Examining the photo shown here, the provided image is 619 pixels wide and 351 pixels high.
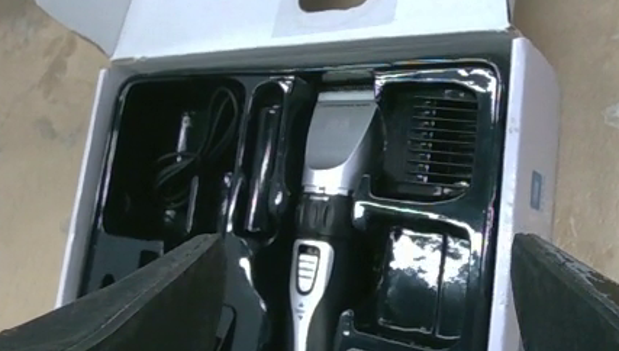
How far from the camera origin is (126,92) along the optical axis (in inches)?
15.66

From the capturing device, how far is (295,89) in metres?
0.33

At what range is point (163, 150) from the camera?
1.338 feet

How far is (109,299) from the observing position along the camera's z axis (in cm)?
10.3

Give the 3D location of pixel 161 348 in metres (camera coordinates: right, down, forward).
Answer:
(-0.024, 0.029, 0.109)

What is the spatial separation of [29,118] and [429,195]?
16.47 inches

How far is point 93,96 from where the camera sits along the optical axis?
1.689 ft

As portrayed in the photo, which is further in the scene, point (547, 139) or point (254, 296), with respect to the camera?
point (254, 296)

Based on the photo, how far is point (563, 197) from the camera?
0.925ft

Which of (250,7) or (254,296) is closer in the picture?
(254,296)

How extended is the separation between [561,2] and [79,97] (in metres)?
0.39

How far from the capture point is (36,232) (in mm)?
528

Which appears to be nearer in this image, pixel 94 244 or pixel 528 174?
pixel 528 174

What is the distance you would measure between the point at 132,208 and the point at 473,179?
224 millimetres

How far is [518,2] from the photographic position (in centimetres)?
31.0

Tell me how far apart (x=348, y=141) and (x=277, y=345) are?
10.4 centimetres

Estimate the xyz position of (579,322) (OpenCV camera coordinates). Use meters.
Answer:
(0.043, 0.023, 0.097)

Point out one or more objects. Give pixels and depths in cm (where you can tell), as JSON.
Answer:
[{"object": "hair clipper", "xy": [326, 224], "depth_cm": 29.9}, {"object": "coiled cable", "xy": [187, 157]}]
